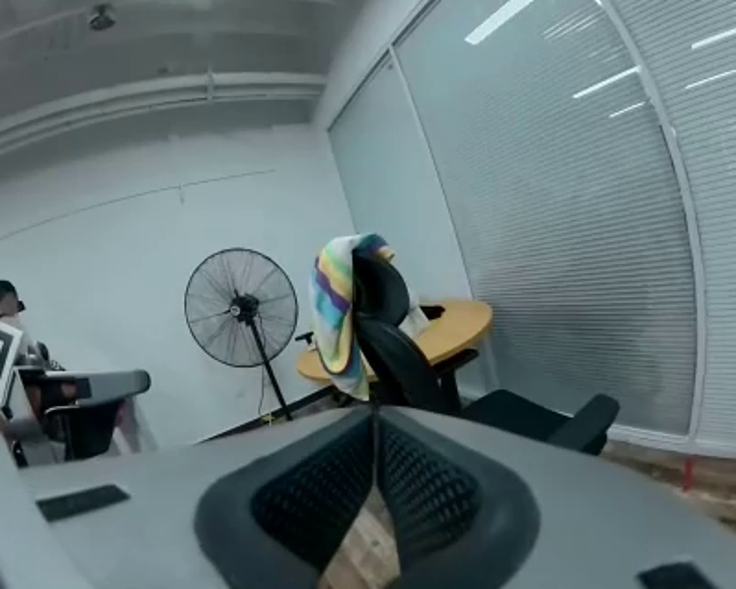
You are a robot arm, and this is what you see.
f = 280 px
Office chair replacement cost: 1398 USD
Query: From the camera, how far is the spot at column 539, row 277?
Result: 113 centimetres
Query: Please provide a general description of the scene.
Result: The photo shows an indoor room with pale walls, exposed pipework near the ceiling and a large partition on the right. A black office chair draped with a multicoloured cloth stands beside a wooden table, with a fan nearby. Part of a person is visible at the left edge, and a dark gripper and grey surface fill the foreground.
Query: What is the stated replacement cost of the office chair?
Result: 1398 USD
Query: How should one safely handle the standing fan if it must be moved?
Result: Switch it off and unplug it first, then lift it by its pole while keeping fingers clear of the caged blades.
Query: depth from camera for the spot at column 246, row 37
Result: 189 centimetres
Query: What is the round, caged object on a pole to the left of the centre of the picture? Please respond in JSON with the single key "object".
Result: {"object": "standing fan"}
